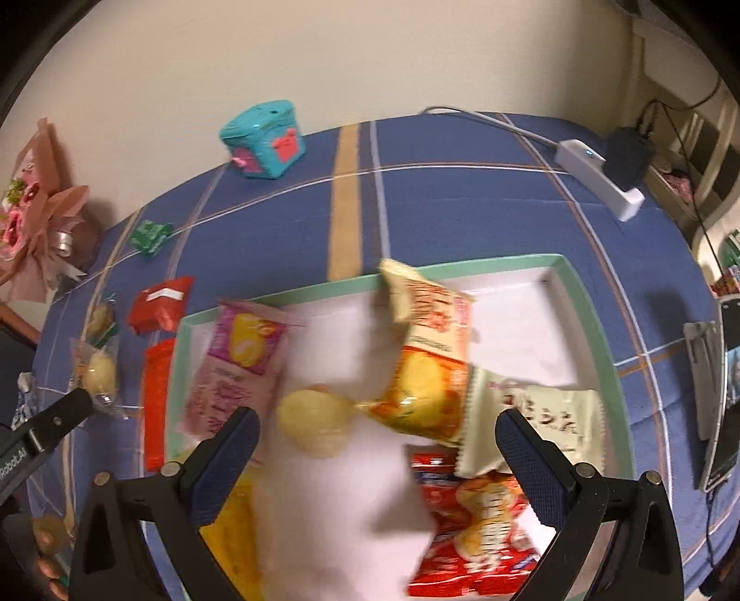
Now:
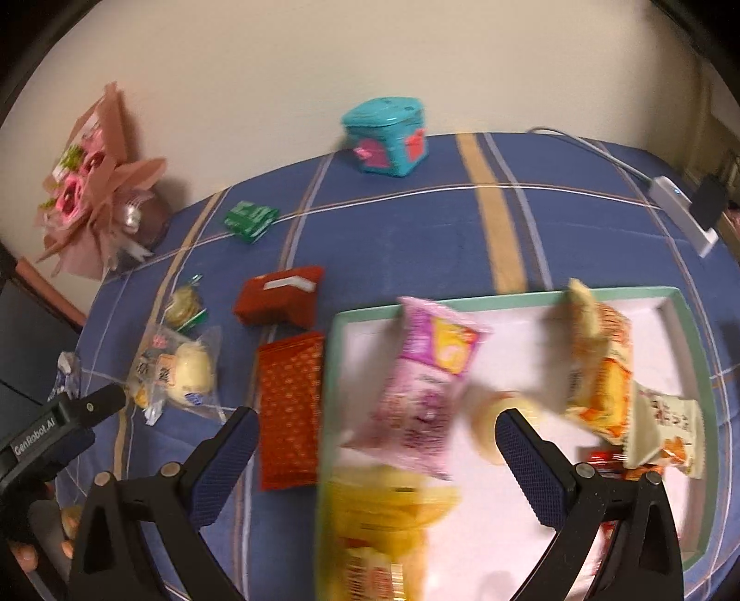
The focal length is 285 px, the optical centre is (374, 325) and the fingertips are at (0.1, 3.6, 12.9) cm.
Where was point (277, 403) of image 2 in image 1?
[153, 400]
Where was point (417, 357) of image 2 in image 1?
[215, 352]
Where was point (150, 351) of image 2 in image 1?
[73, 362]
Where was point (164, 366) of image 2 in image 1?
[80, 374]
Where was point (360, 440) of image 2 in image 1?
[185, 429]
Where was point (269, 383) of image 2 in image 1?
[148, 382]
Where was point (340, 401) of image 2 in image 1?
[177, 396]
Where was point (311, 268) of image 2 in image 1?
[184, 278]
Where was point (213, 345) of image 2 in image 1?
[115, 353]
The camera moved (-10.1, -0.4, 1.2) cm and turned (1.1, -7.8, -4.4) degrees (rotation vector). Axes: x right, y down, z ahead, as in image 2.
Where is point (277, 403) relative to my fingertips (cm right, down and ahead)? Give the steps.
Same point in image 1: (153, 400)
Lens distortion: too large to triangulate
Estimated depth ≈ 20.3 cm
Right of the camera ≈ -7.4 cm
Down from the camera ≈ 5.9 cm
Offset = (right, down, depth) - fingertips = (-7.4, 5.9, 20.3) - (0.1, 3.6, 12.9) = (-7.5, 2.3, 7.4) cm
If I closed now, would that point be between the fingertips? no
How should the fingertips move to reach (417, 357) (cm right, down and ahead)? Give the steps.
Same point in image 1: (215, 352)
Lens distortion: too large to triangulate
Estimated depth ≈ 15.6 cm
Right of the camera = (x - centre x) * depth / focal length = (417 - 374) * 15.6 / 285 = 2.4 cm
Down from the camera = (y - centre y) * depth / focal length = (357 - 325) * 15.6 / 285 = 1.8 cm
Offset = (right, down, depth) - fingertips = (2.4, 1.8, 15.6) - (0.1, 3.6, 12.9) = (2.3, -1.8, 2.7) cm
If I closed now, would that point be between the fingertips? no
